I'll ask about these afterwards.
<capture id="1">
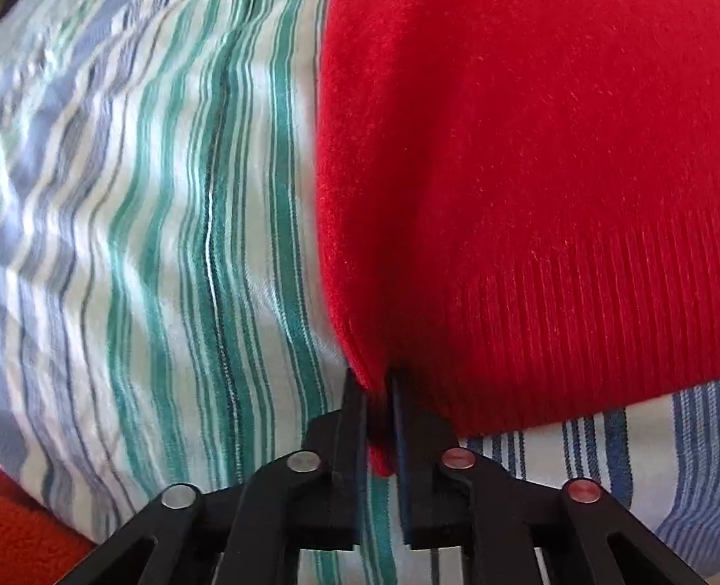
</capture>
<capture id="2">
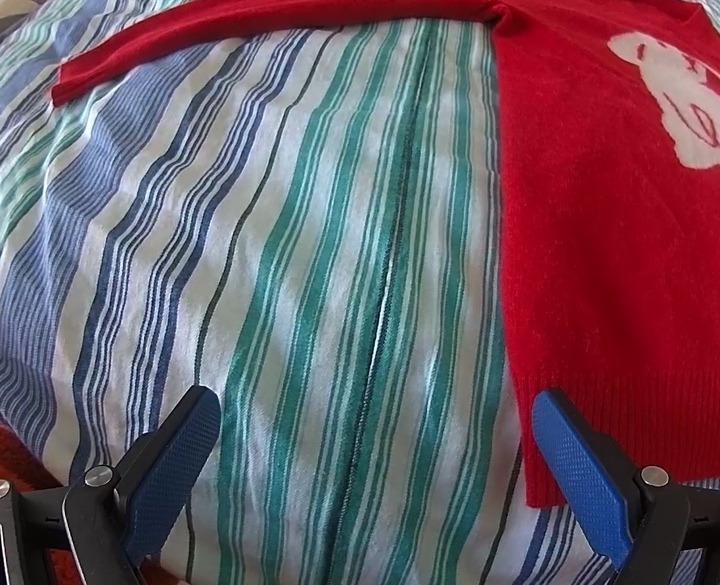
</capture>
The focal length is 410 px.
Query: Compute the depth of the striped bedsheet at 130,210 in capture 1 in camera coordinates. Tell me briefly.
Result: About 12.4 cm from the camera.
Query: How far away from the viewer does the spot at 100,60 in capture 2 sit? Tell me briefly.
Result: 21.6 cm.
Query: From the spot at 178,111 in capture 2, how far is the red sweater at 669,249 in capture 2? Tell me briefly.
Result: Around 25.2 cm, point to point.
